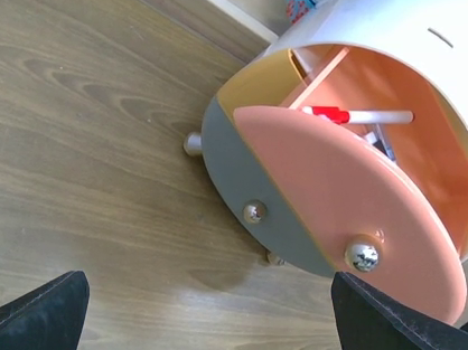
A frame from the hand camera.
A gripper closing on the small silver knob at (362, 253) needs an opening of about 1.9 cm.
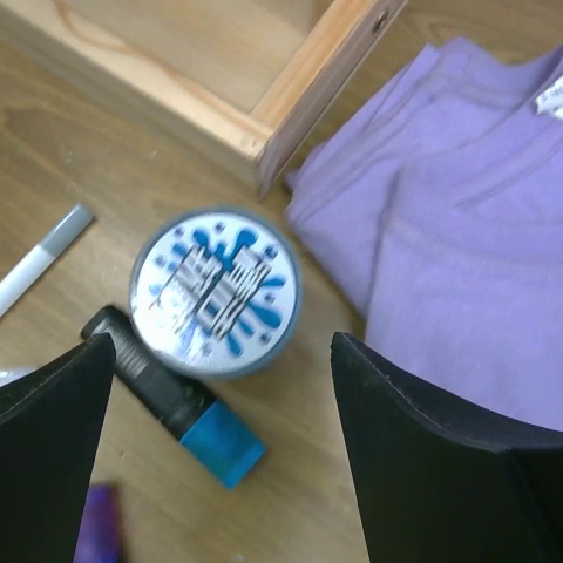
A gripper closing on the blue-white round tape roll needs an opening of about 6.2 cm.
